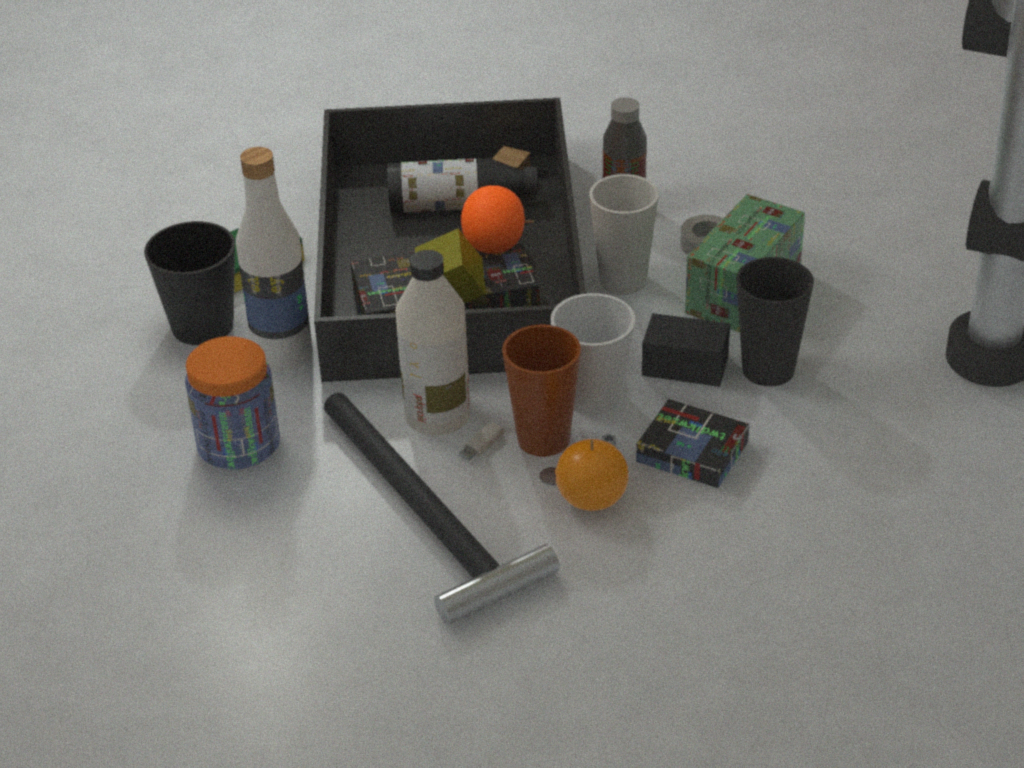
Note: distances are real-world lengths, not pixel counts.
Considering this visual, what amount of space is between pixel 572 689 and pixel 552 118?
2.578ft

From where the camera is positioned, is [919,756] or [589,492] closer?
[919,756]

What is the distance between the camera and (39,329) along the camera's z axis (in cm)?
195.4

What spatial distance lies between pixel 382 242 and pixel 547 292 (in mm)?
198

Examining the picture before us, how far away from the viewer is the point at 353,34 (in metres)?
2.396

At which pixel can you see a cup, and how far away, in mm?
(598, 348), 1761 mm

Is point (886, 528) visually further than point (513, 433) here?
No

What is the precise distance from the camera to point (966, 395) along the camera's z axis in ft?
6.017

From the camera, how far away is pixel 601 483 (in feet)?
5.539

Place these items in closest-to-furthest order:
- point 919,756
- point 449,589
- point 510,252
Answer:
point 919,756 → point 449,589 → point 510,252

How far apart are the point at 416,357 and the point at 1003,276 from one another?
545 millimetres

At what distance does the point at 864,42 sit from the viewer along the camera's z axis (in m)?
2.345

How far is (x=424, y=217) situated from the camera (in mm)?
2081

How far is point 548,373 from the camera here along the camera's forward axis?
170.7 centimetres

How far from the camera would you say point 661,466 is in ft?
5.779

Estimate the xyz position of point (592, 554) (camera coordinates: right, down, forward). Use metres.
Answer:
(0.070, 0.149, 1.684)

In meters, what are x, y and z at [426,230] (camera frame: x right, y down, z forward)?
(-0.091, -0.164, 2.062)

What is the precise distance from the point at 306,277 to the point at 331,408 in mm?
240
